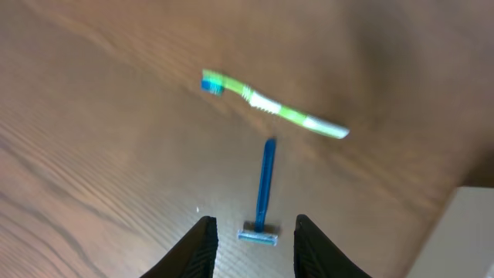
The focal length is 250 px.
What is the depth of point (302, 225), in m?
0.084
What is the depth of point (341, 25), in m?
0.308
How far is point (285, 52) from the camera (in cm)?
31.2
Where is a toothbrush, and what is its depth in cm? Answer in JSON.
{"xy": [217, 82], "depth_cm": 31.2}
